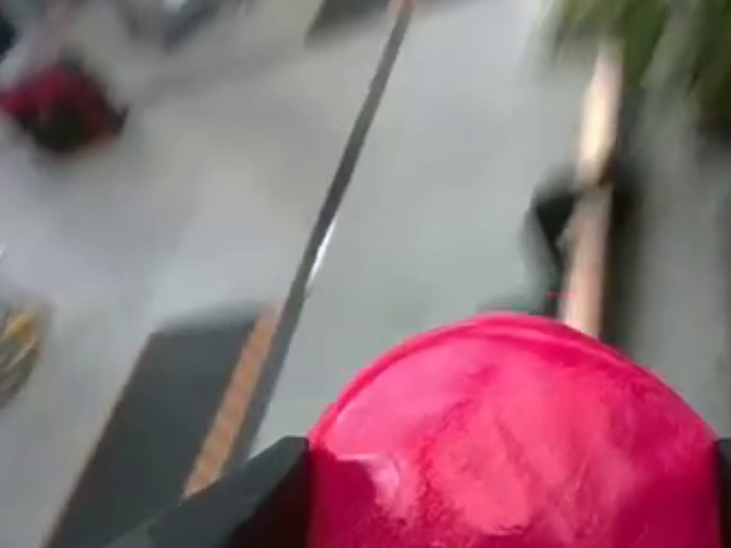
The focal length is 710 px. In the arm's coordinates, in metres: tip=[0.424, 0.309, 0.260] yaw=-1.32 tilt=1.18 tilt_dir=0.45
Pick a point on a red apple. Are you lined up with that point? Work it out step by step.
Red apple: at (505, 518)
Spot straight below the gripper: (513, 470)
Offset right in the image ≈ 0.003 m
Offset up in the image ≈ -0.015 m
Image right, in the arm's axes = (cos(yaw), sin(yaw)) = (cos(-1.32), sin(-1.32)) = (0.248, -0.969)
Image up, in the arm's axes = (-sin(yaw), cos(yaw)) = (0.969, 0.248)
Move = offset right × image right + offset up × image up = 0.003 × (0.248, -0.969) + (-0.015) × (0.969, 0.248) = (-0.014, -0.007) m
New position = tip + move = (0.424, 0.309) + (-0.014, -0.007) = (0.410, 0.302) m
Length of the move = √((-0.014)² + (-0.007)²) = 0.016 m
Lined up (within 0.02 m)? 0.016 < 0.02, so yes
